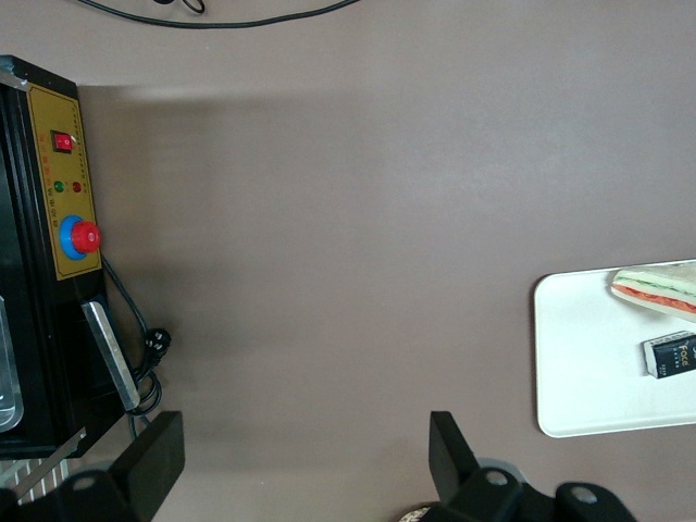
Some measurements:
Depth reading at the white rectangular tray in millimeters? 633 millimetres.
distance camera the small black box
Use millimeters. 603 millimetres.
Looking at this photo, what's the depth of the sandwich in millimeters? 536 millimetres.
